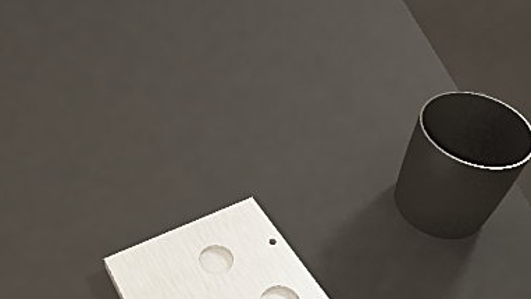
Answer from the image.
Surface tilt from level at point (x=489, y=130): 89 degrees
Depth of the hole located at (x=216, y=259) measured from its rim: 0.004 metres
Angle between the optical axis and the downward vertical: 45 degrees
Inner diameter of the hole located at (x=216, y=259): 0.023 metres
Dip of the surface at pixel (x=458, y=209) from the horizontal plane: 88 degrees
